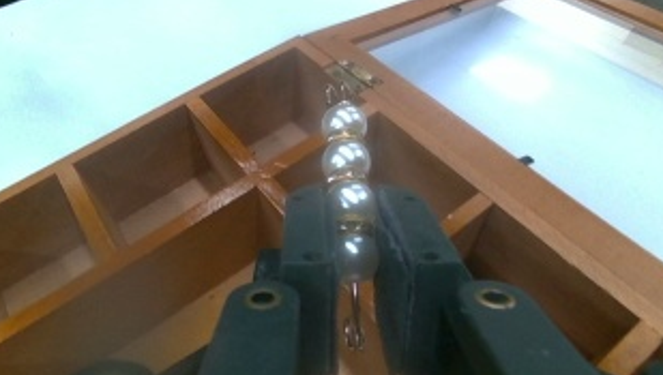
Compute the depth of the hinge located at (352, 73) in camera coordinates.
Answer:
The hinge located at (352, 73) sits 0.219 meters from the camera.
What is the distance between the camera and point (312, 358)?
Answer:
From the viewpoint of this photo, point (312, 358) is 0.076 meters away.
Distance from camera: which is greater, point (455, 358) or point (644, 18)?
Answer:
Between point (455, 358) and point (644, 18), the more distant from the lens is point (644, 18).
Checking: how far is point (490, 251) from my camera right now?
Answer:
Point (490, 251) is at a depth of 0.186 meters.
